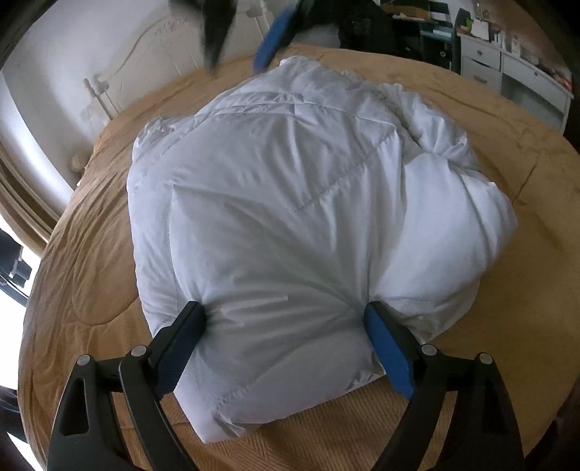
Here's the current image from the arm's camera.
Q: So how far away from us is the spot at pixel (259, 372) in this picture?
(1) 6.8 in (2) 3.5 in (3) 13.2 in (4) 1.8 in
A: (2)
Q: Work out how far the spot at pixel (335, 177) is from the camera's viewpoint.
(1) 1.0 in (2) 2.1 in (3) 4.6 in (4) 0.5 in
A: (3)
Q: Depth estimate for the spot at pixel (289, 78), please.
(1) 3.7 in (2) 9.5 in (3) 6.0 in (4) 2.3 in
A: (3)
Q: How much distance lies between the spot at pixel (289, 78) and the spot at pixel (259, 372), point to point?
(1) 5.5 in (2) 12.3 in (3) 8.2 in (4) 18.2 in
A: (3)
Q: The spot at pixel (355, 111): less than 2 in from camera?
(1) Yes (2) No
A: (2)
